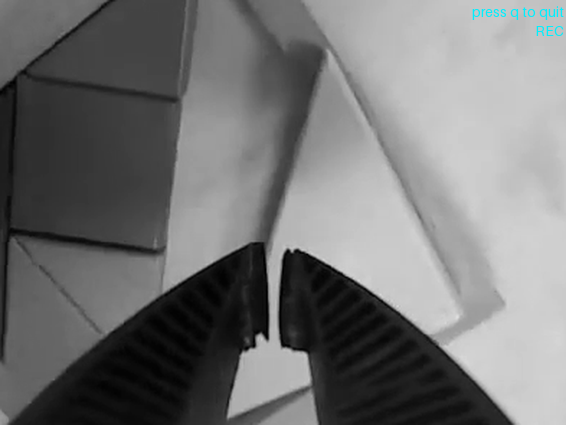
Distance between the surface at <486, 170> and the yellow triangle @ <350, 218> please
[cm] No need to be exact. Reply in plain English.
Somewhere around 3 centimetres.
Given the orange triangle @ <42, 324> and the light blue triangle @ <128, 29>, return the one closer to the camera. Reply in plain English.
The light blue triangle.
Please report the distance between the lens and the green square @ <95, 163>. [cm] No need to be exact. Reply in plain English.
The camera is 14 centimetres from the green square @ <95, 163>.
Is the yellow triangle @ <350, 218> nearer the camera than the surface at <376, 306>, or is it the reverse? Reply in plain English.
The surface at <376, 306> sits closer.
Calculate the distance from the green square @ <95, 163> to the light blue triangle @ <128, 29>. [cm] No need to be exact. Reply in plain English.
The distance is about 3 centimetres.
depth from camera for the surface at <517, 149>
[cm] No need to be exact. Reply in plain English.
It's roughly 15 centimetres from the lens.
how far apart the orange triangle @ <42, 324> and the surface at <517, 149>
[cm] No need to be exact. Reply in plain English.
roughly 12 centimetres
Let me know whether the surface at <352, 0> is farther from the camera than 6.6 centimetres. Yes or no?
yes
